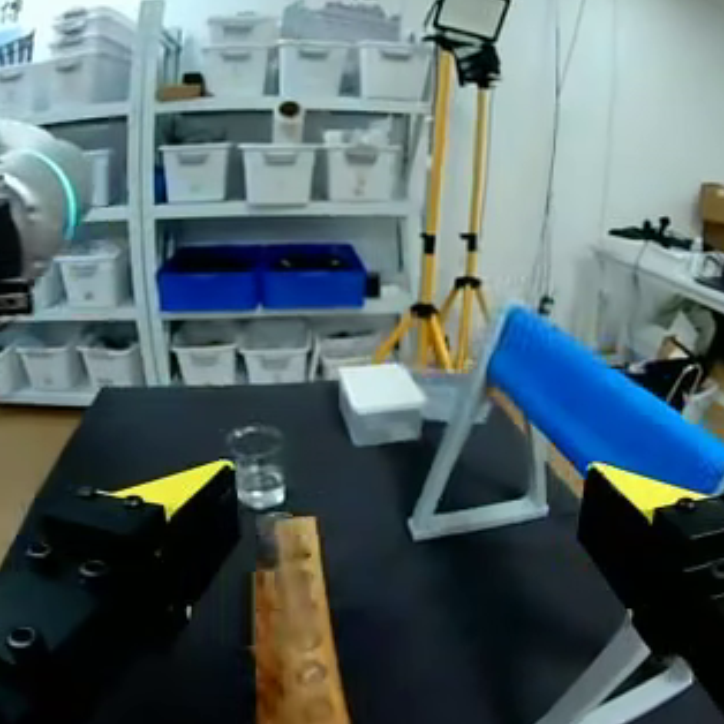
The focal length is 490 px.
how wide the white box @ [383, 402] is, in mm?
Approximately 119 millimeters
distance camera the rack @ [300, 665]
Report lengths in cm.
Approximately 25 centimeters
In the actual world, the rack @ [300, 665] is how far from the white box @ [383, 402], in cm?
Approximately 43 centimeters
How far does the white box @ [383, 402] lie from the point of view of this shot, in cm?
Approximately 66 centimeters
